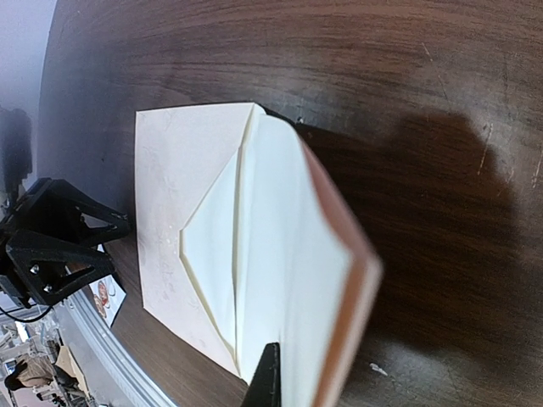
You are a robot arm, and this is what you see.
Question: Distance of point (476, 177) from the lens?
(1) 0.08 m (2) 0.02 m (3) 0.04 m
Answer: 1

Question: Distance of point (56, 122) from the lens?
(1) 0.25 m (2) 0.35 m (3) 0.18 m
Answer: 2

Question: Distance of point (163, 49) from the lens?
(1) 0.30 m (2) 0.09 m (3) 0.16 m
Answer: 3

Question: Distance of point (91, 213) from the lens?
(1) 0.04 m (2) 0.42 m (3) 0.09 m (4) 0.19 m
Answer: 4

